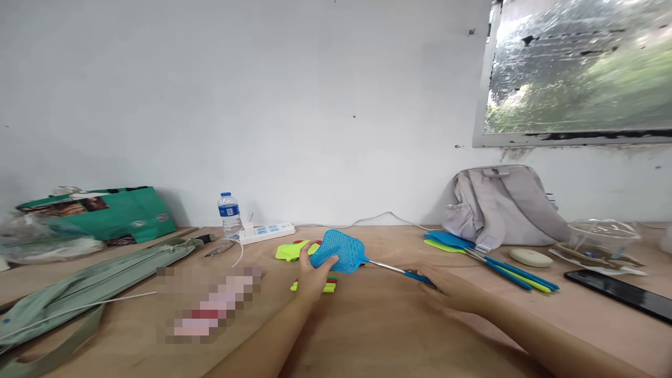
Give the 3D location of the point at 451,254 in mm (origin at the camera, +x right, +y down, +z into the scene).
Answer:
(326, 247, 493)

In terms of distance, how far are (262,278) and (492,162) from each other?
977 mm

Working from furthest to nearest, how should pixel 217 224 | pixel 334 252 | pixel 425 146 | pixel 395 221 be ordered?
pixel 217 224 > pixel 395 221 > pixel 425 146 > pixel 334 252

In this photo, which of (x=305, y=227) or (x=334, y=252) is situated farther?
(x=305, y=227)

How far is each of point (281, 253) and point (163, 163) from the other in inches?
30.94

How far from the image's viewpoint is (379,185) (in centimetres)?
69.6

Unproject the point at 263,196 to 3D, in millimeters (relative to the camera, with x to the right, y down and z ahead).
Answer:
(-341, 31, 738)

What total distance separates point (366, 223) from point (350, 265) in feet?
1.339

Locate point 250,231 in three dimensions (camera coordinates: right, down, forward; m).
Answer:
(-0.329, 0.196, 0.609)

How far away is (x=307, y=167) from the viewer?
2.198 ft

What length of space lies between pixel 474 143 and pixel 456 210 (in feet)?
1.272

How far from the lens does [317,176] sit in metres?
0.683

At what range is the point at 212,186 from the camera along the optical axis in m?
0.776

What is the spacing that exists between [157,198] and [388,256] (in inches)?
39.17

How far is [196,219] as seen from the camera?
0.825 meters

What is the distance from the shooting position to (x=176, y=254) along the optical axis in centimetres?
50.8

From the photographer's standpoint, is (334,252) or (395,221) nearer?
(334,252)

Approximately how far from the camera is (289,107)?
0.622 m

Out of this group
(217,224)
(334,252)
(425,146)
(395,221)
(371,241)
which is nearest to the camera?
(334,252)

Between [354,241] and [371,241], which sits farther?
[371,241]

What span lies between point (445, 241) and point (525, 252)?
18.7 centimetres

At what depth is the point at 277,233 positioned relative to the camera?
65.9cm

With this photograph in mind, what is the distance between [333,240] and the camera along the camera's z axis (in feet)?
1.219
